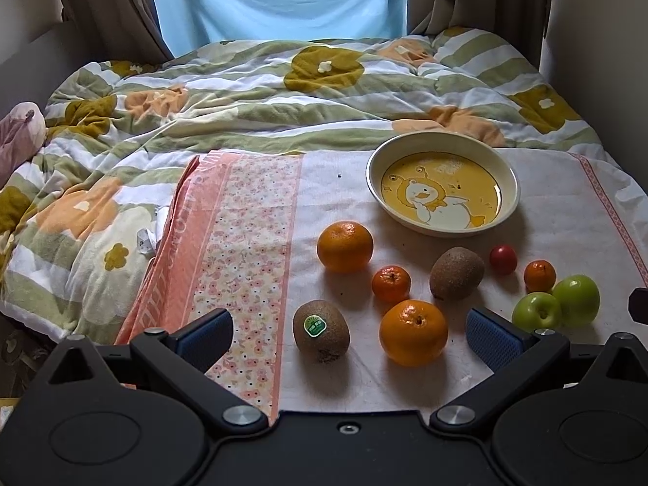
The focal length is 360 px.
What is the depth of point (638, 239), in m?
0.396
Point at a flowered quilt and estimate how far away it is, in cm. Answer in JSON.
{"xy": [58, 259], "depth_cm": 63.7}
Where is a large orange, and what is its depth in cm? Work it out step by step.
Position in the image: (412, 331)
Edge pixels: (379, 333), (447, 333)
Apparent size = 447 - 379 = 68 px
Real size: about 6.0 cm
Depth = focal length * real size / apparent size = 360 * 6.0 / 68 = 31.8 cm
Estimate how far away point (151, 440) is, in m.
0.049
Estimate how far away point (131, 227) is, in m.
0.720
